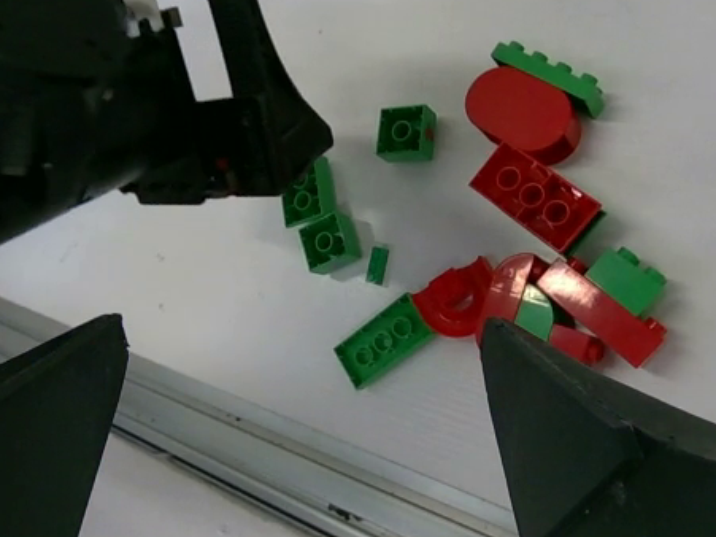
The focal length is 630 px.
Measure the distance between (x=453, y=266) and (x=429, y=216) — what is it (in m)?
0.04

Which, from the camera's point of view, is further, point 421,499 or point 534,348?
point 421,499

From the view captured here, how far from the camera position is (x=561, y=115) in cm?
33.6

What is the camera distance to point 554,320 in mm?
326

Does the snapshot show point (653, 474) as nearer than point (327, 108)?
Yes

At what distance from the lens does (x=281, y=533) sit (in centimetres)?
41.5

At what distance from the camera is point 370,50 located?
43.8 cm

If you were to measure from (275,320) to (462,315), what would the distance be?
0.15m

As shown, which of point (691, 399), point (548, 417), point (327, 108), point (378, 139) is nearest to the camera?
point (548, 417)

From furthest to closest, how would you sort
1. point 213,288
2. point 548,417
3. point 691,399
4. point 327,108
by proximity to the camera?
point 213,288, point 327,108, point 691,399, point 548,417

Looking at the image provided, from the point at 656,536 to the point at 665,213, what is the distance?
0.30 metres

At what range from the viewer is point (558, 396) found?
0.10 metres

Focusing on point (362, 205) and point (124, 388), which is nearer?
point (362, 205)

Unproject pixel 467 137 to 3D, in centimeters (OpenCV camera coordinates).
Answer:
(6.9, -8.3, 39.4)

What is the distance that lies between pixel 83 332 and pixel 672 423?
10.7cm

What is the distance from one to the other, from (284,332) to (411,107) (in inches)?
6.98

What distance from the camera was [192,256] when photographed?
0.49m

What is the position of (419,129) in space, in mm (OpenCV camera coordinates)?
(38, -87, 391)

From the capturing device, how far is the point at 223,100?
29.1 cm

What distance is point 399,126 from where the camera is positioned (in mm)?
395

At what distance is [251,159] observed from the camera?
29.9cm

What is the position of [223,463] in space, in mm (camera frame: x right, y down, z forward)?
(-101, 145, 465)

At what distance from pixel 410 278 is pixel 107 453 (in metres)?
0.30
